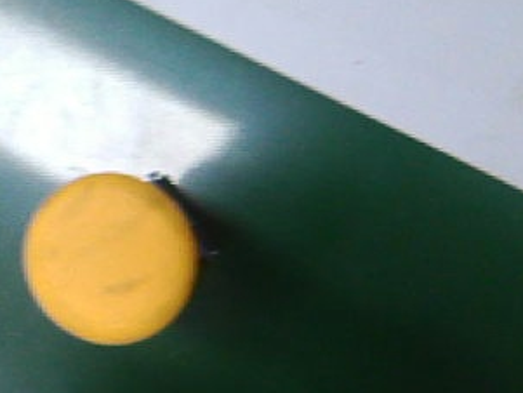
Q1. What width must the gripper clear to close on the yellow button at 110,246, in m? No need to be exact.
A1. 0.03 m

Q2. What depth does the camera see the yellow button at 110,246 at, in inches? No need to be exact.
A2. 6 in

